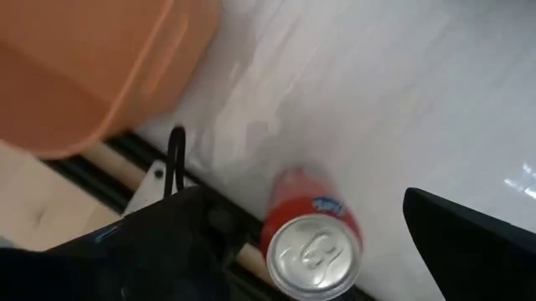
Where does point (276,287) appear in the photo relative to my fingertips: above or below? Below
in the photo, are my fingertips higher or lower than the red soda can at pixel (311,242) Higher
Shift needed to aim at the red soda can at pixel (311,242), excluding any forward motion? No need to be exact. Right: 1cm, down: 5cm
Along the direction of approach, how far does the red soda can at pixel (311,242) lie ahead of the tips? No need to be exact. 3cm
